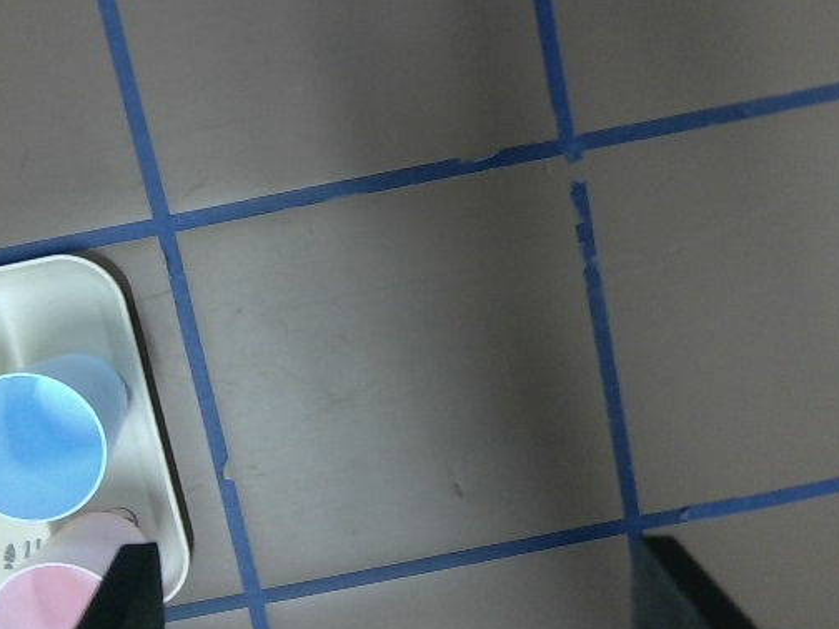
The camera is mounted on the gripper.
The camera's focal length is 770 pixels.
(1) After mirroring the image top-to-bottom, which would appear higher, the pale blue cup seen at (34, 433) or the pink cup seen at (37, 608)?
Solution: the pink cup
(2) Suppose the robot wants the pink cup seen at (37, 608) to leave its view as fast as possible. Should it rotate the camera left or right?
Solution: right
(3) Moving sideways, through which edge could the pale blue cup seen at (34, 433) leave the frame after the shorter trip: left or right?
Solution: left
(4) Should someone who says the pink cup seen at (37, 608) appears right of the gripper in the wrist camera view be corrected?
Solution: yes
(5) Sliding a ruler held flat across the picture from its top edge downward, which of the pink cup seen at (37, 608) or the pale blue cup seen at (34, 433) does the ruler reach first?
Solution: the pale blue cup
